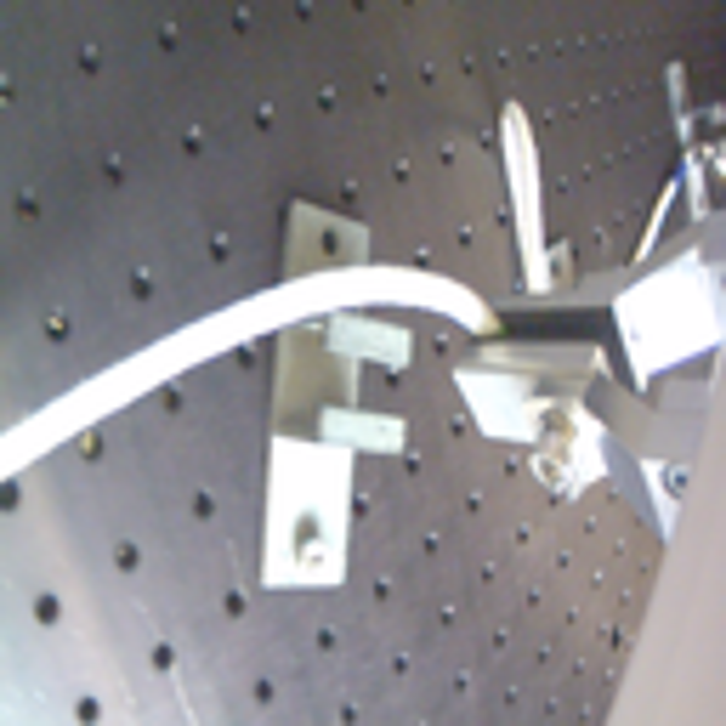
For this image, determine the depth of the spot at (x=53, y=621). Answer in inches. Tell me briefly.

Around 5.5in.

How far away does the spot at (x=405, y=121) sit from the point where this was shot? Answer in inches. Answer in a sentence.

The camera is 8.3in from the spot at (x=405, y=121).

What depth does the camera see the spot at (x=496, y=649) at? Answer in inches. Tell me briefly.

9.4in.

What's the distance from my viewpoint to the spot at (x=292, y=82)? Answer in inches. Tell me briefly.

Estimated at 7.2in.

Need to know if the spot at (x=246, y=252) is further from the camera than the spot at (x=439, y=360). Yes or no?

No.

